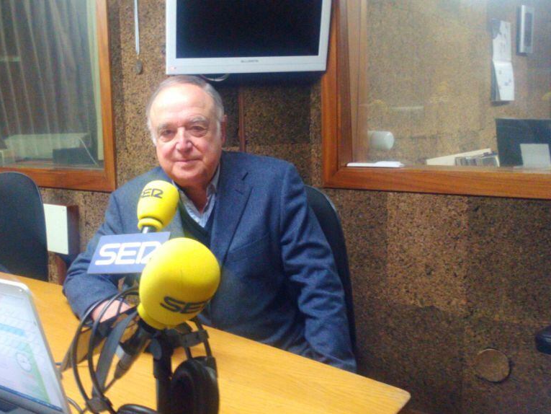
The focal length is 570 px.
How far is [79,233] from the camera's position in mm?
2790

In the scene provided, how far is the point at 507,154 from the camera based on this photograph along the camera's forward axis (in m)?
2.03

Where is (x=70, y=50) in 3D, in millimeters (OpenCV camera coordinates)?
(-1048, -800, 2902)

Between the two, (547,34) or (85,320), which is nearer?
(85,320)

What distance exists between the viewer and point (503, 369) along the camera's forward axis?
5.87ft

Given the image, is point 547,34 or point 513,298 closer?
point 513,298

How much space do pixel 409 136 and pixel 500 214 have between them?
29.6 inches

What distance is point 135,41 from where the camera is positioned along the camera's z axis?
2.39 meters

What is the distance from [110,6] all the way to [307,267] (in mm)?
1628

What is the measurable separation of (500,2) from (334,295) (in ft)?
6.58

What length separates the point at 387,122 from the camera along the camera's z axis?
2.34 m

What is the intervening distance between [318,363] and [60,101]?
2.43m

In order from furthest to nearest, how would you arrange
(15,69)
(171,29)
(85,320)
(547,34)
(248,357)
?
(15,69) → (547,34) → (171,29) → (248,357) → (85,320)

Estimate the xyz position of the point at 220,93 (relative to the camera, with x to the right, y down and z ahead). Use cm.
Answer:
(-21, -44, 220)

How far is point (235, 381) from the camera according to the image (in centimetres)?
104

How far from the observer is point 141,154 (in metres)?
2.47

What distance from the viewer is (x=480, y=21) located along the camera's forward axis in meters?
2.76

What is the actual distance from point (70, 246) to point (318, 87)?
1.46m

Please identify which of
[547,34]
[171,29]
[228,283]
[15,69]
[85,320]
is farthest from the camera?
[15,69]

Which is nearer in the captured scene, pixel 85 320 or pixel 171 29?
pixel 85 320

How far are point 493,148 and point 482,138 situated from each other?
0.45 m

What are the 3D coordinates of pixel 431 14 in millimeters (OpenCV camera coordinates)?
(706, -871, 2569)

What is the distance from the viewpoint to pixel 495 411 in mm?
1835
